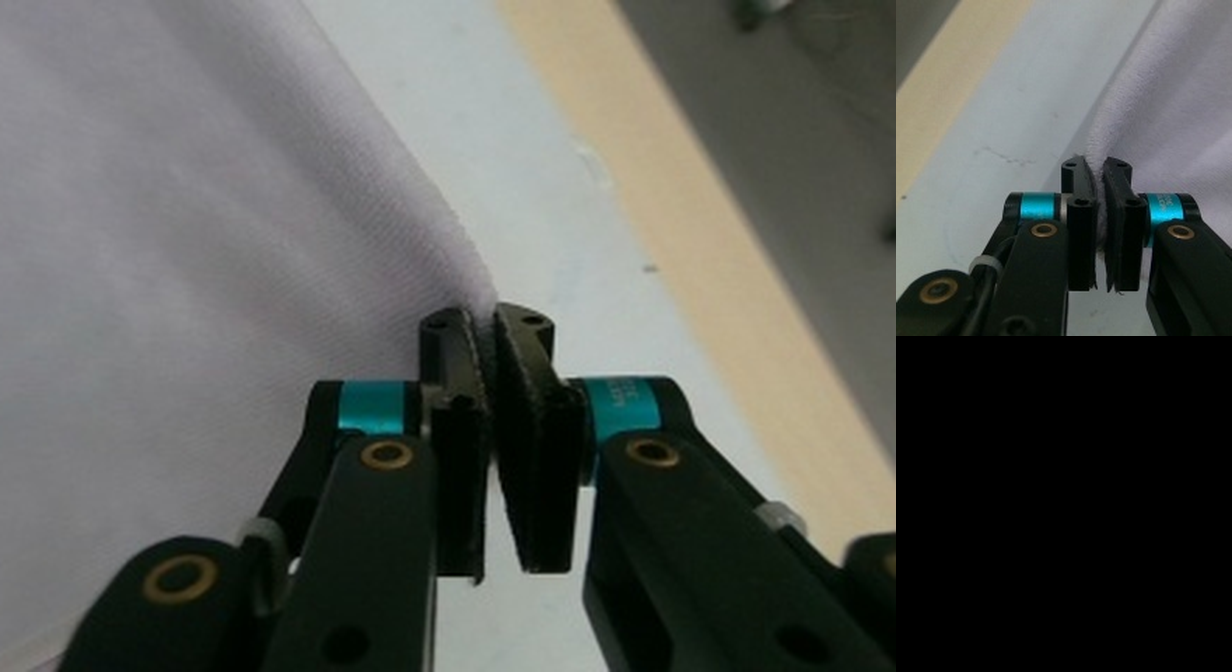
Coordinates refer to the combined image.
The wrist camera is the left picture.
- depth of the towel at pixel x=104, y=280: 16.3 centimetres
- distant one of the point at x=426, y=29, the point at x=757, y=189: the point at x=757, y=189
- depth to the point at x=804, y=178: 123.3 centimetres
- measured distance the towel at pixel x=104, y=280 to the point at x=452, y=357: 11.6 centimetres
- camera depth of the point at x=686, y=43: 118.7 centimetres
